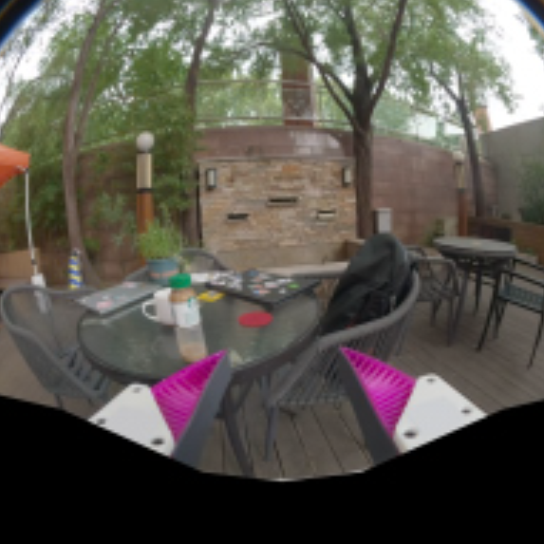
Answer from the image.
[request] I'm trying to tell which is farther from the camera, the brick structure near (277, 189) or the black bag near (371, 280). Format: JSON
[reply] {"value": "brick structure"}
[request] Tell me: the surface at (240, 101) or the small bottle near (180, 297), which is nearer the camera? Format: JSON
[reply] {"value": "small bottle near (180, 297)"}
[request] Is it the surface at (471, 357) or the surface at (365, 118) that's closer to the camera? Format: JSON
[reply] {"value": "surface at (471, 357)"}
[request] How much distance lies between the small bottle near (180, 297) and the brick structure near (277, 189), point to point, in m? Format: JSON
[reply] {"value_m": 3.53}
